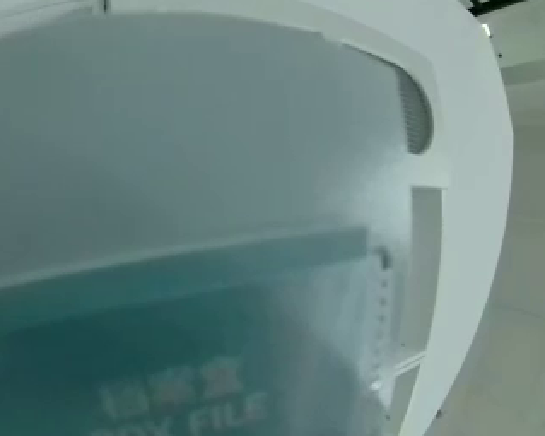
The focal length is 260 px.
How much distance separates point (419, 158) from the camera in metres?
0.536

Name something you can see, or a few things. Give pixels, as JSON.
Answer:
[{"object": "teal panel", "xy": [169, 377]}, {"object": "file", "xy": [135, 291]}]

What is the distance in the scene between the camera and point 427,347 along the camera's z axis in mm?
610

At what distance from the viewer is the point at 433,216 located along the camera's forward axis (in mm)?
627

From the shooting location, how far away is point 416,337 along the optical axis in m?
0.636
